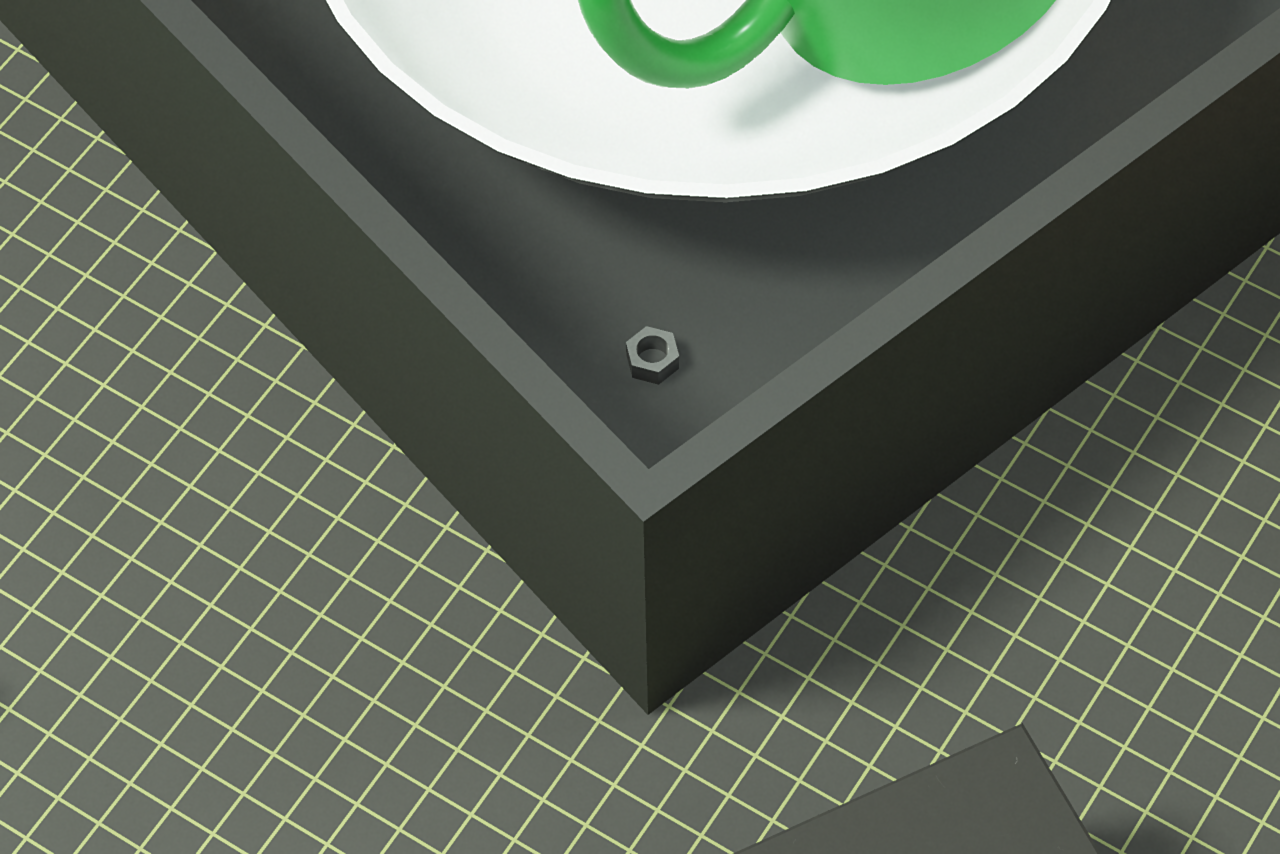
<question>How far off is the nut near (652,342) from whoever took this picture? Roughly is fine.</question>
<answer>I'd estimate 65 cm.</answer>
<question>depth of the spot at pixel (405,516)
Roughly is fine.</question>
<answer>Depth: 64 cm.</answer>
<question>I want the one farther from the camera, the spot at pixel (535,76) or the spot at pixel (511,348).</question>
<answer>That's the spot at pixel (535,76).</answer>
<question>The spot at pixel (538,519) — depth? Roughly is fine.</question>
<answer>60 cm or so.</answer>
<question>I need the actual distance from the spot at pixel (689,681) to the nut near (652,342), not the on-screen one. Roughly is fine.</question>
<answer>Around 7 cm, point to point.</answer>
<question>distance from camera to the spot at pixel (593,128)? Roughly is fine.</question>
<answer>The spot at pixel (593,128) sits about 67 cm away.</answer>
